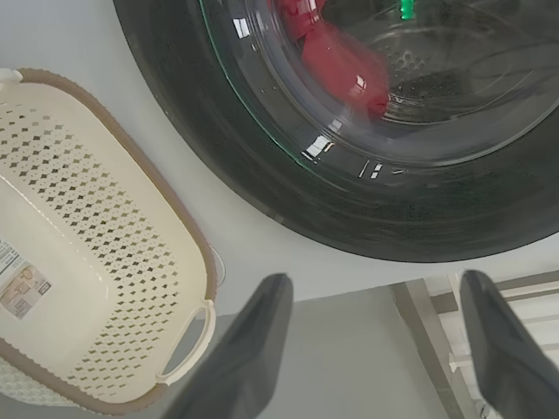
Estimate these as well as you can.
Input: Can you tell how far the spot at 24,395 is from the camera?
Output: 39.4 centimetres, roughly.
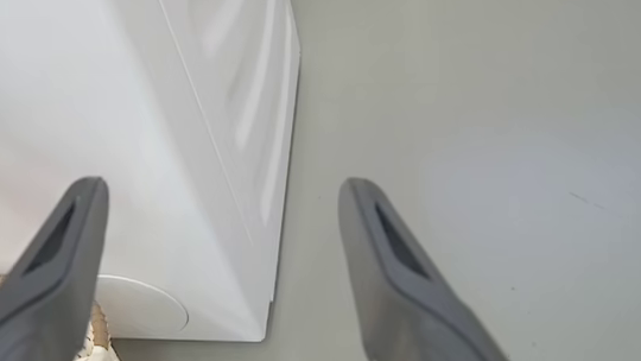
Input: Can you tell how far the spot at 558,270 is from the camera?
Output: 52.9 centimetres, roughly.
